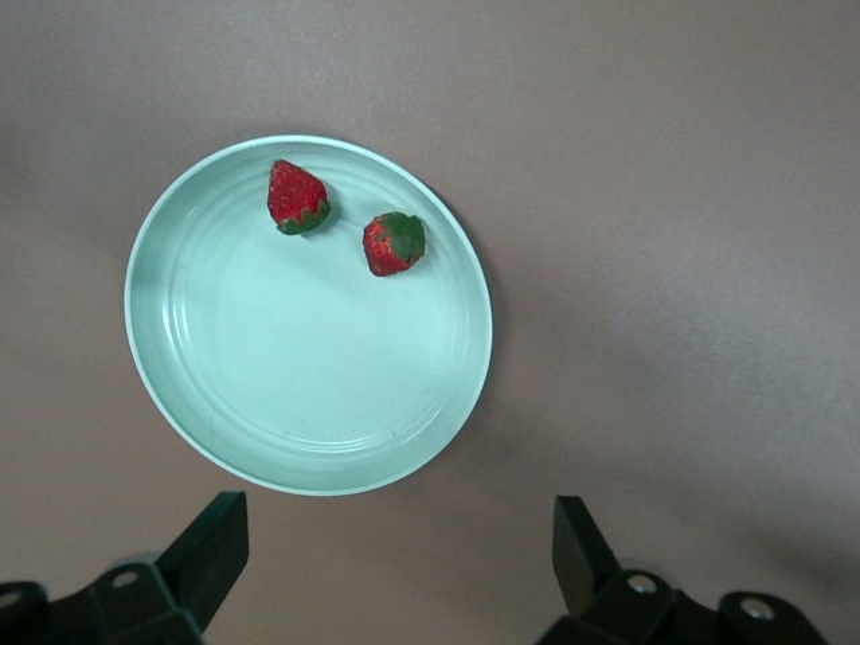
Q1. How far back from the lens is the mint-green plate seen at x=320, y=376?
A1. About 305 mm from the camera.

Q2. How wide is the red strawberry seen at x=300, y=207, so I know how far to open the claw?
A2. Close to 28 mm.

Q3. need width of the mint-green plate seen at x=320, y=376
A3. About 195 mm, judging by the image.

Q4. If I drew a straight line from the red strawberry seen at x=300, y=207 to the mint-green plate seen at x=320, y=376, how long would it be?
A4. About 101 mm apart.

